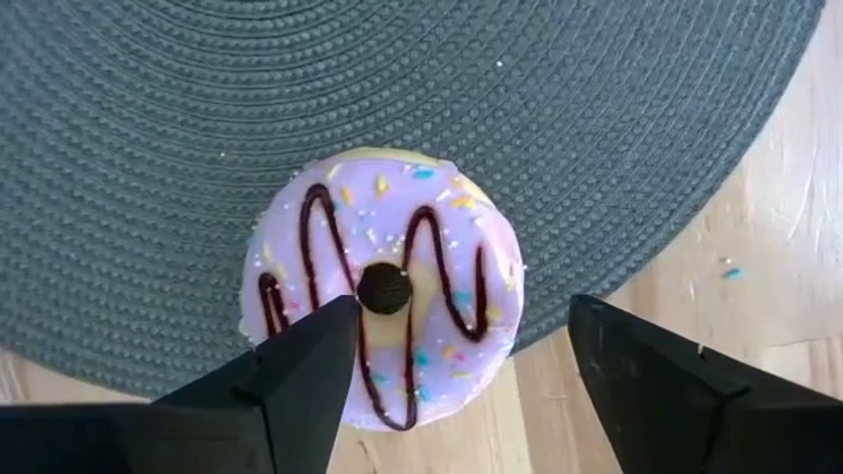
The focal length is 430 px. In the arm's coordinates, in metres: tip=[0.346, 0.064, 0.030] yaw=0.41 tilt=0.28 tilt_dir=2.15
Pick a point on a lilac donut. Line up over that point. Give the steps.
Lilac donut: pixel (383, 286)
Spot straight below the gripper: (468, 300)
Offset right in the image ≈ -0.025 m
Offset up in the image ≈ 0.003 m
Image right, in the arm's axes = (cos(yaw), sin(yaw)) = (cos(0.41), sin(0.41)) = (0.917, 0.399)
Image up, in the arm's axes = (-sin(yaw), cos(yaw)) = (-0.399, 0.917)
Move = offset right · image right + offset up · image up = -0.025 · (0.917, 0.399) + 0.003 · (-0.399, 0.917) = (-0.024, -0.007) m
Goal = tip + move = (0.346, 0.064) + (-0.024, -0.007) = (0.322, 0.057) m
Distance to move = √((-0.024)² + (-0.007)²) = 0.025 m
Already lined up (within 0.02 m)? 0.025 ≥ 0.02, so no
